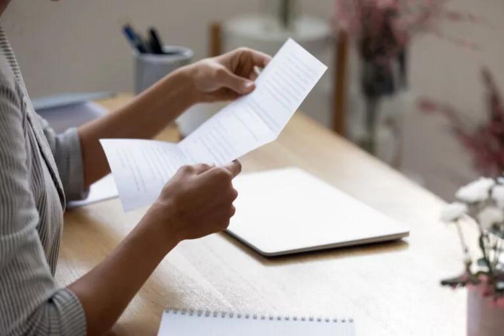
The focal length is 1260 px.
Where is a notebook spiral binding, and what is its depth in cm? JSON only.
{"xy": [254, 316], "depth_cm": 127.1}
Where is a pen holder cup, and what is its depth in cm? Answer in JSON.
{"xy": [158, 65], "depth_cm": 186.5}
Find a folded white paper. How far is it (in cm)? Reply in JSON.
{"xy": [218, 131], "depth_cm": 145.8}
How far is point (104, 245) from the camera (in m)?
1.453
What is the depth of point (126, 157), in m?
1.425
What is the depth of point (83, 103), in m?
1.870
